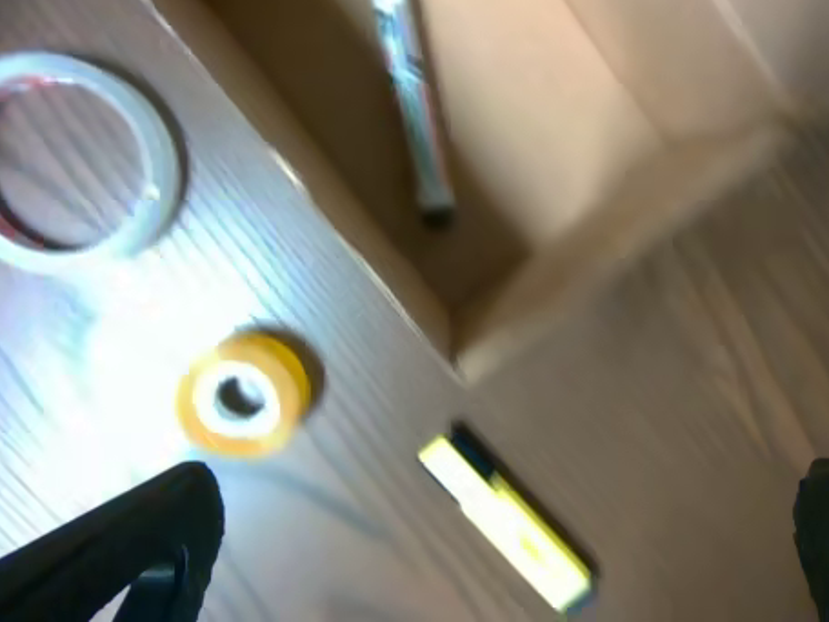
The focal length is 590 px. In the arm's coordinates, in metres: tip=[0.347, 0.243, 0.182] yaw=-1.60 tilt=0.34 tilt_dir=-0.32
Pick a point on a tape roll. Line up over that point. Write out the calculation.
Tape roll: at (26, 70)
Where the gripper would land: (474, 371)
Offset right in the picture ~ -0.185 m
Offset up in the picture ~ 0.111 m
Picture right, in the arm's axes = (cos(yaw), sin(yaw)) = (cos(-1.60), sin(-1.60)) = (-0.029, -1.000)
Picture up, in the arm's axes = (-sin(yaw), cos(yaw)) = (1.000, -0.029)
Move = offset right * picture right + offset up * picture up = -0.185 * (-0.029, -1.000) + 0.111 * (1.000, -0.029) = (0.116, 0.182) m
Target = tip + move = (0.347, 0.243) + (0.116, 0.182) = (0.463, 0.425) m
Length of the move = sqrt(0.116**2 + 0.182**2) = 0.216 m
Lined up already (within 0.02 m)? 0.216 >= 0.02, so no
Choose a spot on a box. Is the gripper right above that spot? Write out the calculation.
Box: at (628, 79)
Where the gripper would land: (474, 371)
Offset right in the picture ~ 0.074 m
Offset up in the picture ~ 0.113 m
Picture right, in the arm's axes = (cos(yaw), sin(yaw)) = (cos(-1.60), sin(-1.60)) = (-0.029, -1.000)
Picture up, in the arm's axes = (-sin(yaw), cos(yaw)) = (1.000, -0.029)
Move = offset right * picture right + offset up * picture up = 0.074 * (-0.029, -1.000) + 0.113 * (1.000, -0.029) = (0.111, -0.077) m
Target = tip + move = (0.347, 0.243) + (0.111, -0.077) = (0.458, 0.166) m
Length of the move = sqrt(0.111**2 + (-0.077)**2) = 0.135 m
Lined up (within 0.02 m)? 0.135 >= 0.02, so no
